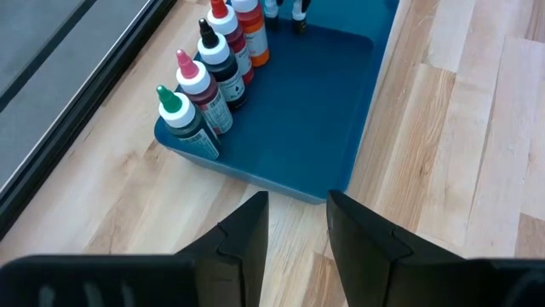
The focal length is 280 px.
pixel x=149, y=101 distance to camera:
0.354 metres
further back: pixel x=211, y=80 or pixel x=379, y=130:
pixel x=379, y=130
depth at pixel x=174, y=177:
0.312 metres
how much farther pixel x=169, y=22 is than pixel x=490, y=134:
0.100 metres
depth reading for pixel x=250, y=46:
0.314 metres
